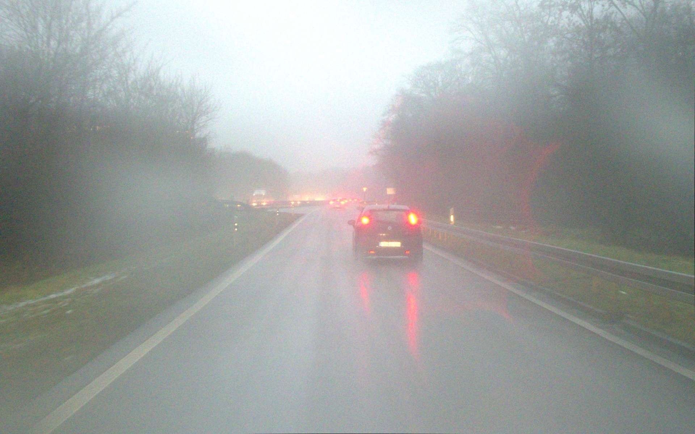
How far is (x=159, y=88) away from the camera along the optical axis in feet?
175

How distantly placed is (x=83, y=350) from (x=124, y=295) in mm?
6950

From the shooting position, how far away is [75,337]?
13407 millimetres

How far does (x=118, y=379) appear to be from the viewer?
10605mm

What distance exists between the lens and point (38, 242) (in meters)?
32.3

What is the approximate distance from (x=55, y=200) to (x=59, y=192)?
1.19 feet

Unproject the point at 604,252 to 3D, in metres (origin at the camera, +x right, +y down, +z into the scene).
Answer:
(5.58, 0.86, 26.67)

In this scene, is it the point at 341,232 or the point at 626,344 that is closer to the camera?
the point at 626,344

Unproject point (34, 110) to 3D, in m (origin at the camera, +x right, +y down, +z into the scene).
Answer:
(-9.49, -3.09, 37.90)

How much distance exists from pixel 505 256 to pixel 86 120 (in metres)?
18.2

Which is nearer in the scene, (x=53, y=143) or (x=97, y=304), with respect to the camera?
(x=97, y=304)

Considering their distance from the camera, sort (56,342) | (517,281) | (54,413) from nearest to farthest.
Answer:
(54,413) → (56,342) → (517,281)

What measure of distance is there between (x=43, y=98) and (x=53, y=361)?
2669cm

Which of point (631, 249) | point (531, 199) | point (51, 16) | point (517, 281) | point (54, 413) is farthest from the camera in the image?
point (531, 199)

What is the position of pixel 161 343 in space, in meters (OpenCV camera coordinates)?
(-1.92, 1.36, 12.96)

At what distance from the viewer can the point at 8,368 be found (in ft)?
36.4

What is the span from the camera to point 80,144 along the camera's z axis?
133 ft

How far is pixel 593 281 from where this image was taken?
21569mm

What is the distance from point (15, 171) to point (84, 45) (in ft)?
24.1

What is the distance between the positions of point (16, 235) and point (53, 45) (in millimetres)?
7105

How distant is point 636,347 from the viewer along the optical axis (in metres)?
13.4

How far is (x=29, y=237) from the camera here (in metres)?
31.9

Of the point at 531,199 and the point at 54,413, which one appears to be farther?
the point at 531,199
